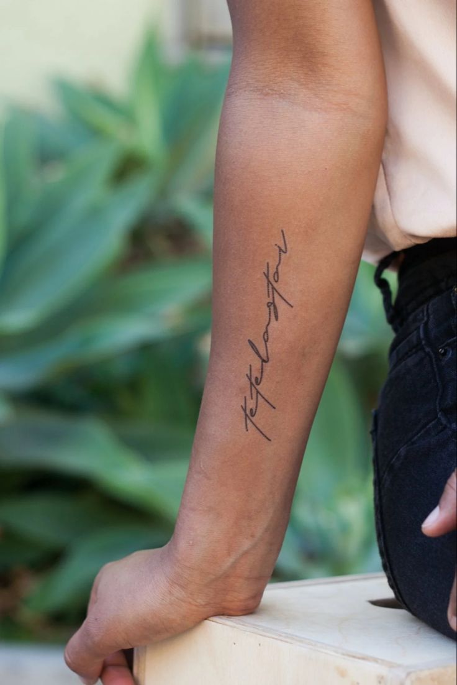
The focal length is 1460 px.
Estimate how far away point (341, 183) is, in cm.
71.6
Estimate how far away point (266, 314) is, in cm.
72.5
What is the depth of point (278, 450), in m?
0.734
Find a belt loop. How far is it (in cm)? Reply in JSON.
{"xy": [387, 289], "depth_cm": 81.1}
